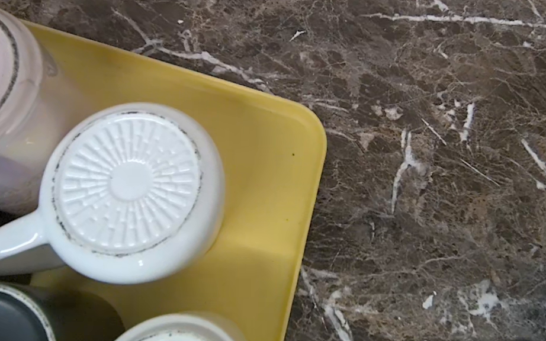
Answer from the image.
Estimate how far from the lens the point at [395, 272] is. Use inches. Roughly 11.9 in.
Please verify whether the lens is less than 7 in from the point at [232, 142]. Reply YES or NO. NO.
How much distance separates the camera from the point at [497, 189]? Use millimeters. 322 mm from the camera.
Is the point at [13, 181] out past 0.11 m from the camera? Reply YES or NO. YES.
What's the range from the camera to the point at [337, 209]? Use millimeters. The point at [337, 209] sits about 313 mm away.
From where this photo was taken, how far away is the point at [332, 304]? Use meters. Its depth is about 0.295 m.
